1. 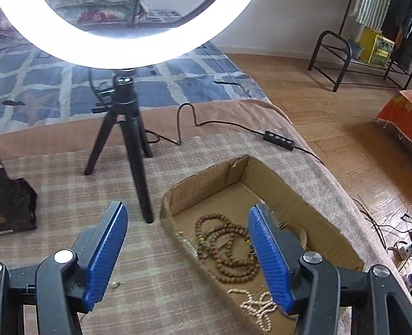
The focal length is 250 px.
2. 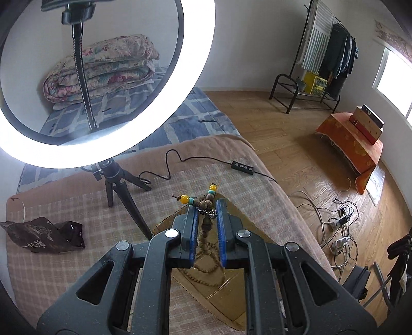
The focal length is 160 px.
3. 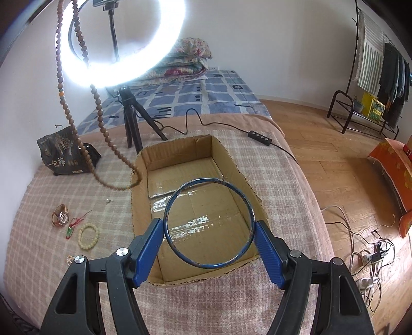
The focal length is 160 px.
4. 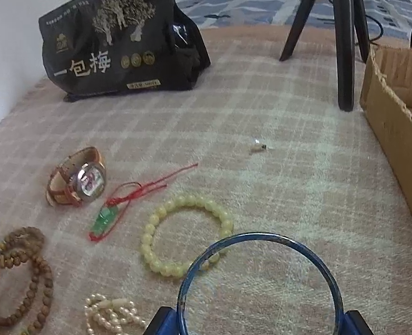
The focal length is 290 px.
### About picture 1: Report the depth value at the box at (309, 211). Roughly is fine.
34 centimetres

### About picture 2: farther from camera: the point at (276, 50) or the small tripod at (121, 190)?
the point at (276, 50)

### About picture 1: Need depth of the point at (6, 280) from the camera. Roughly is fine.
6 centimetres

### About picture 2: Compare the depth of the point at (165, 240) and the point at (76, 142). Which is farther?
the point at (76, 142)

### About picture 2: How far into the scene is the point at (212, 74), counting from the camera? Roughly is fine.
147 centimetres

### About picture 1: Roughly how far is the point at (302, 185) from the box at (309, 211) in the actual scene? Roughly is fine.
12 centimetres

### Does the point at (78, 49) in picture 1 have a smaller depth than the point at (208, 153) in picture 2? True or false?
true

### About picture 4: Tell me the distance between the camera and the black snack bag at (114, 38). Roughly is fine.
32 centimetres

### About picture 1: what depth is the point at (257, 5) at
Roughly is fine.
149 centimetres

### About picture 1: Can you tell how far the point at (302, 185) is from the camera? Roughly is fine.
45 centimetres

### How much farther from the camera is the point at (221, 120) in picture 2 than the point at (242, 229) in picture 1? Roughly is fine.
30 centimetres

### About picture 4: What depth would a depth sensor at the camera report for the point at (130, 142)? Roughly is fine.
27 centimetres

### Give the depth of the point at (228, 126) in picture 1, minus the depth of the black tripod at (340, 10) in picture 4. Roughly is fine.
30 centimetres

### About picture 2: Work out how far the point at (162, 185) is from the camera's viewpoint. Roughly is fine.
40 centimetres

